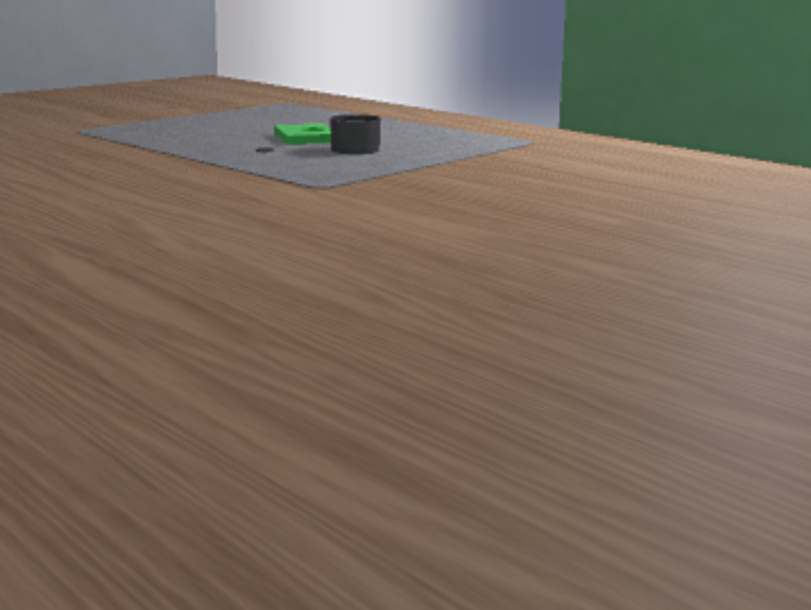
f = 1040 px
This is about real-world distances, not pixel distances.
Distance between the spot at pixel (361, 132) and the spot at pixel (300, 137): 9.0 centimetres
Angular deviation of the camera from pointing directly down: 71 degrees
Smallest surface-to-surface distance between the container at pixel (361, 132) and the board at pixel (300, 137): 2.1 centimetres
